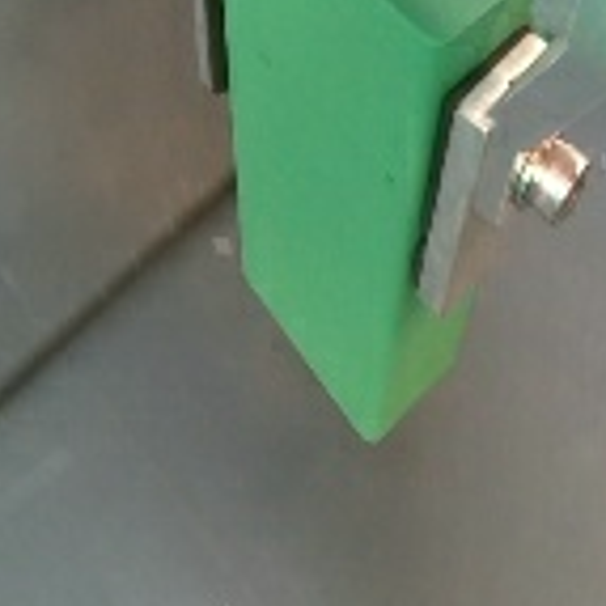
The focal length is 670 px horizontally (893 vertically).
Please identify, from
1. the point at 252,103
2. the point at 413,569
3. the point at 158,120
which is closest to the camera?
the point at 252,103

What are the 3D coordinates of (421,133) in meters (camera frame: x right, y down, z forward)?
(0.023, -0.025, 0.132)

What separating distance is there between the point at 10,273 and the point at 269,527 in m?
0.113

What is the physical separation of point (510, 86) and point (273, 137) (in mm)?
70

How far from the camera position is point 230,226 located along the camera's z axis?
0.274 m

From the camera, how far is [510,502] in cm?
21.3

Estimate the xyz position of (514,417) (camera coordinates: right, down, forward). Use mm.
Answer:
(72, 29, 227)

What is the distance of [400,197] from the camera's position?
5.61 inches

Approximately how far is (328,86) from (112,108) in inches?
5.31

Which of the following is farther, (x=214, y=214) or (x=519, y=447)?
(x=214, y=214)

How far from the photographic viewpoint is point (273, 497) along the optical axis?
21.7 centimetres

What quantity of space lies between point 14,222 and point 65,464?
0.219ft

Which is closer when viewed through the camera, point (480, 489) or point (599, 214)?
point (480, 489)

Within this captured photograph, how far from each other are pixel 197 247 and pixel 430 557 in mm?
129

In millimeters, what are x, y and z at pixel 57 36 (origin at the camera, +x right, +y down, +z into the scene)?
(-90, -73, 240)

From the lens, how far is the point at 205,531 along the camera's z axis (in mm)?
213

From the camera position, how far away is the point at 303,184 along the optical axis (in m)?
0.169

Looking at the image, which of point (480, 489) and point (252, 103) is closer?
point (252, 103)

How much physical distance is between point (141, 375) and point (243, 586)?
0.235 ft

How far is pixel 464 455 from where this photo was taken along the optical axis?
0.726 ft

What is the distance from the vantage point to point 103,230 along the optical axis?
24.9 cm

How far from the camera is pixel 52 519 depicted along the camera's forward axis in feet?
0.711

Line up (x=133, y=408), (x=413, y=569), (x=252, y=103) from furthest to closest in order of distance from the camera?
(x=133, y=408) > (x=413, y=569) > (x=252, y=103)
